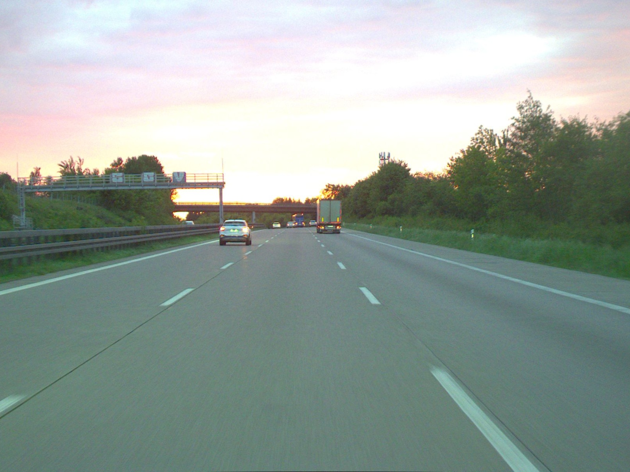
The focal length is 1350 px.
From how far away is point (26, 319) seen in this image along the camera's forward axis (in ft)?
66.5

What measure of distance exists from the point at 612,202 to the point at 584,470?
6261 cm

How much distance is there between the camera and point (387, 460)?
858 centimetres

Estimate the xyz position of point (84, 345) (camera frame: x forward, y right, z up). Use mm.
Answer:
(16167, -2755, -1301)

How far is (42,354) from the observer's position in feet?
49.3

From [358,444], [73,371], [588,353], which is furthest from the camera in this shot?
[588,353]

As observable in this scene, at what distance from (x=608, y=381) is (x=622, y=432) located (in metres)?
3.29

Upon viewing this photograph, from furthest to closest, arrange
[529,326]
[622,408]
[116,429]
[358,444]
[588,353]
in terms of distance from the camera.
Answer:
[529,326], [588,353], [622,408], [116,429], [358,444]

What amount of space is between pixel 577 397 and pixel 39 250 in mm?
27504

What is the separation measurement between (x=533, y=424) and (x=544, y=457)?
1.31 meters

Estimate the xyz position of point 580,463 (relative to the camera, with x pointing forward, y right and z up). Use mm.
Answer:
(8521, 1679, -1430)

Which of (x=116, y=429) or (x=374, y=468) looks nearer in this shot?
(x=374, y=468)

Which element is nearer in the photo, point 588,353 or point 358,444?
point 358,444

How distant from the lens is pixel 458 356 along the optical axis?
15.2 m

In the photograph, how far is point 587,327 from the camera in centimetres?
1898

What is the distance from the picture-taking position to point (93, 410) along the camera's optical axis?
10774mm

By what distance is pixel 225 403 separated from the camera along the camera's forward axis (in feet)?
36.6

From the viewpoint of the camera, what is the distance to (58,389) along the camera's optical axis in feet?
39.3

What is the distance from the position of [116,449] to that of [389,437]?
6.26 ft

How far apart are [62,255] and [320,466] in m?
36.8

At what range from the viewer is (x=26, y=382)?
12.6 m

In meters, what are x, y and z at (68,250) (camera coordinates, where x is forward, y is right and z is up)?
(43.93, -8.03, -0.48)
